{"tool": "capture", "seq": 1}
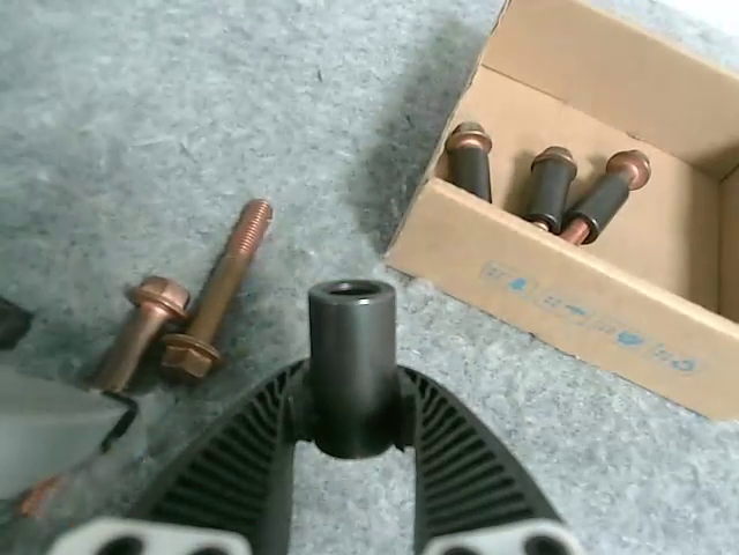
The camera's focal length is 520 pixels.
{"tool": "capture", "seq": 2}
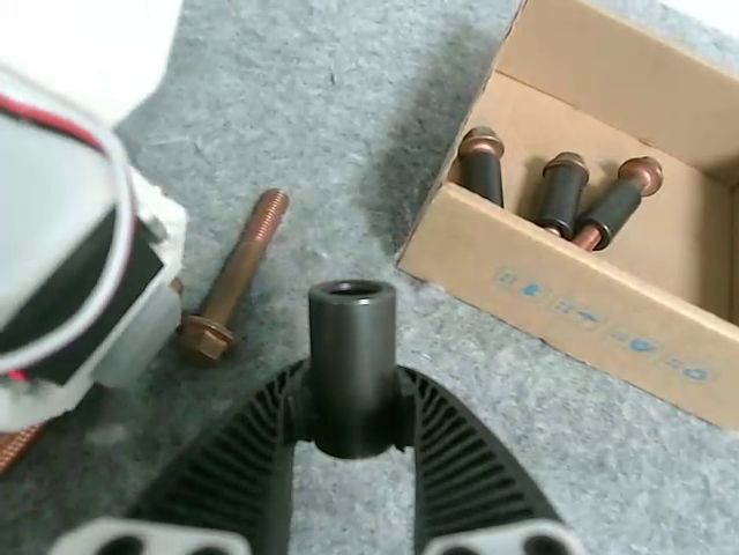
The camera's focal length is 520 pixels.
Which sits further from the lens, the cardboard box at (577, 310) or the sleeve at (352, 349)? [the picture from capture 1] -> the cardboard box
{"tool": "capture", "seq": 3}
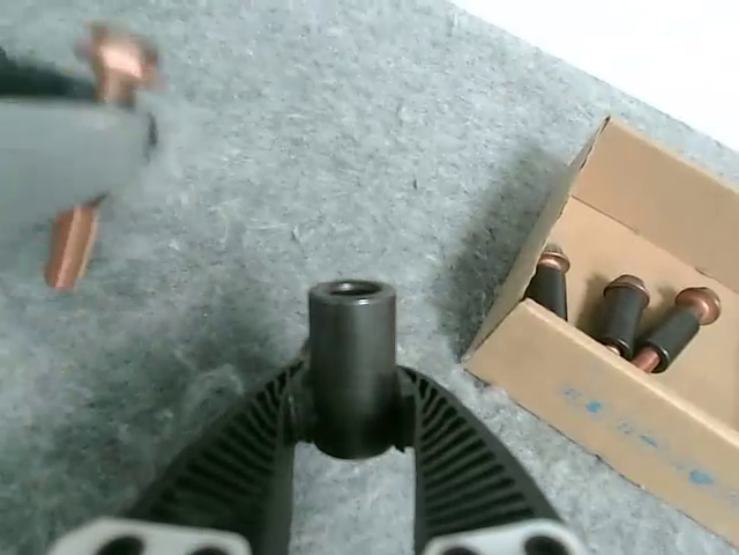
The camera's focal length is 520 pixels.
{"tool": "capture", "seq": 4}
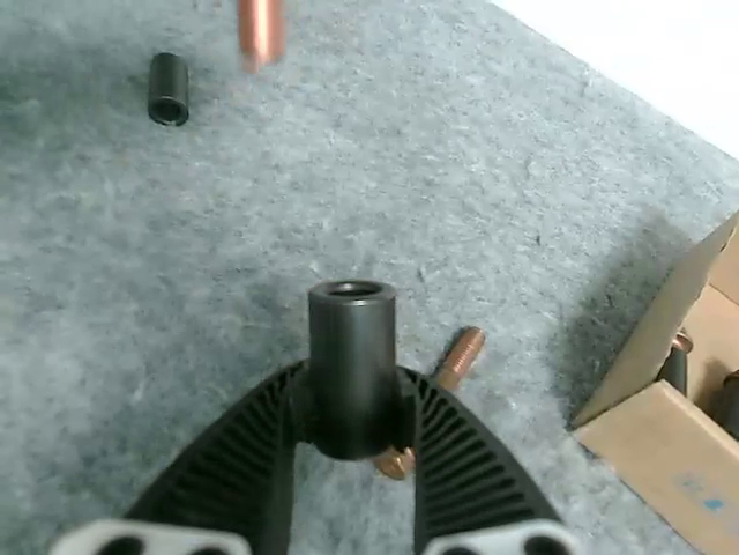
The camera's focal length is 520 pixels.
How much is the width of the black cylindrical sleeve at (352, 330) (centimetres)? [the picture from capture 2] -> about 2.0 centimetres
